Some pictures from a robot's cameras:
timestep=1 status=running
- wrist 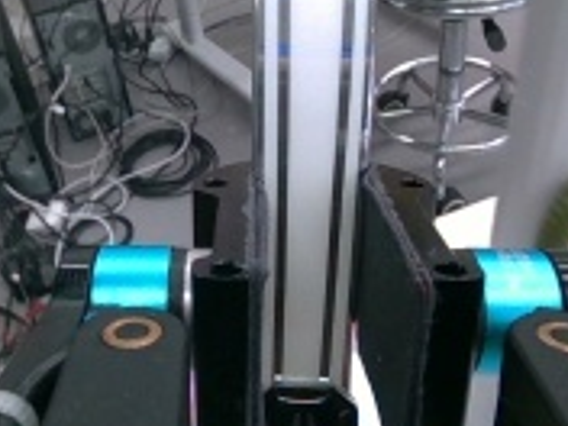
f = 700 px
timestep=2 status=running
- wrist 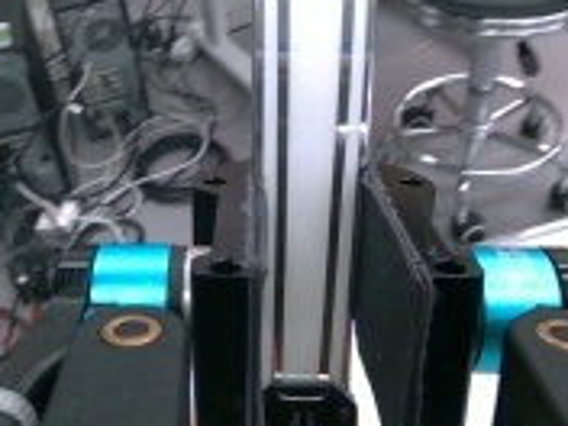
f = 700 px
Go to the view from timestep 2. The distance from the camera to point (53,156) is 1.41 m.
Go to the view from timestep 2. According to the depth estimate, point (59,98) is 1.43 m from the camera.
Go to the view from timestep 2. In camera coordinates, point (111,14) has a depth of 1.43 m.
